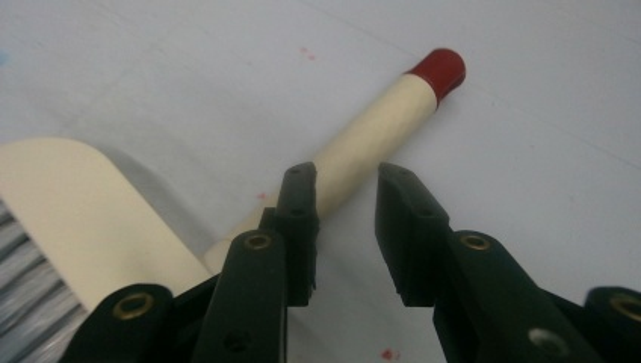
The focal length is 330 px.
Q: Compared with the red end cap seen at (440, 71), is the surface at (117, 207) closer to the camera? Write 1 for yes and 0 for no.
A: 1
Q: How far off is the surface at (124, 241) from whoever took this picture, in centimeters? Use a full sentence.
A: In camera coordinates, the surface at (124, 241) has a depth of 12.0 cm.
Q: Next, the distance between the red end cap seen at (440, 71) and the surface at (124, 241). Answer in centimeters. Use a full sentence.
A: The red end cap seen at (440, 71) and the surface at (124, 241) sit about 15.4 cm from each other.
Q: What depth does the camera see the surface at (278, 268) at, in centimeters? Use a full sentence.
A: The z-distance from the camera to the surface at (278, 268) is 6.5 cm.
Q: In this picture, how far from the camera is the surface at (529, 133), in centimeters? Use a full sentence.
A: Along the camera's viewing axis, the surface at (529, 133) is 17.6 cm out.
Q: need distance the surface at (554, 307) to the surface at (278, 268)
Answer in centimeters. Use a full sentence.
A: distance from the surface at (554, 307) to the surface at (278, 268) is roughly 4.8 cm
Q: what depth is the surface at (144, 220) at
Answer in centimeters. Use a full sentence.
A: In camera coordinates, the surface at (144, 220) has a depth of 12.5 cm.
Q: What's the camera's distance to the surface at (79, 162), in centimeters? Use a full sentence.
A: The surface at (79, 162) has a depth from the camera of 13.0 cm.
